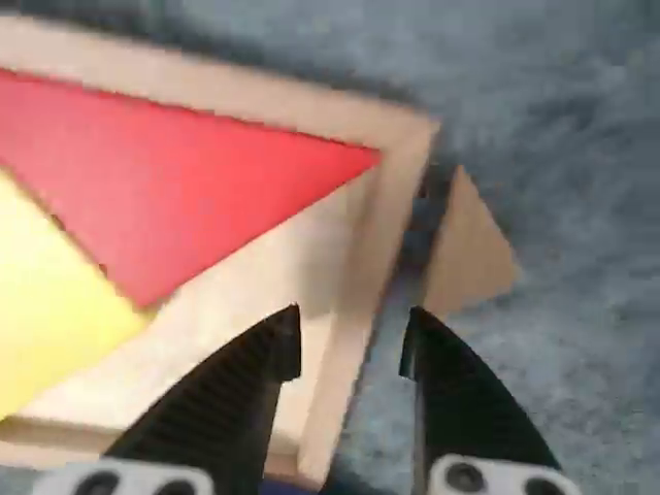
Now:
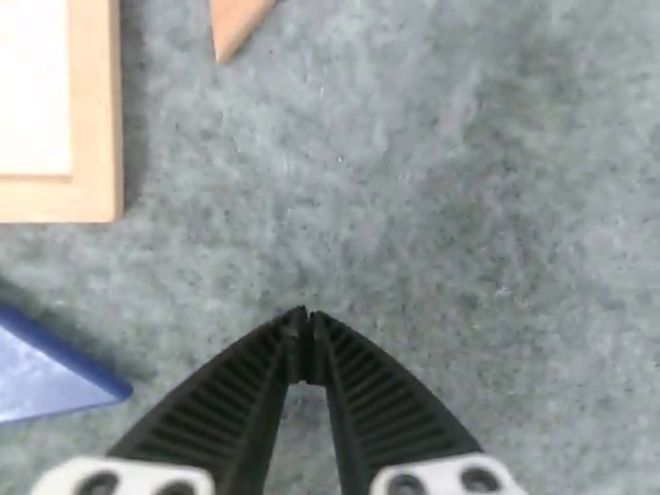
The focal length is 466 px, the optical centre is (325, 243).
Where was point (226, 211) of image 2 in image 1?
hidden
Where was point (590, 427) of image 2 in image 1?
out of view
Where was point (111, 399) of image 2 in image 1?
out of view
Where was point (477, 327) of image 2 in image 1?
out of view
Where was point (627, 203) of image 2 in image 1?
out of view
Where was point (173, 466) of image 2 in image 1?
on the gripper
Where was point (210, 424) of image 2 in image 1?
on the gripper
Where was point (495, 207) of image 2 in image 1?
out of view
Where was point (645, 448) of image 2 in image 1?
out of view
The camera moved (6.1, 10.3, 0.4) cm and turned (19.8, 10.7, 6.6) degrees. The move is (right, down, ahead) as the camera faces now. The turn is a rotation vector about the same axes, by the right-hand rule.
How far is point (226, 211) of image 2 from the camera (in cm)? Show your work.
Match in image 1: hidden, so can't triangulate
Depth: about 13.2 cm
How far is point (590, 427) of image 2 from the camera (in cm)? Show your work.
Match in image 1: out of view, so can't triangulate
Depth: about 15.3 cm
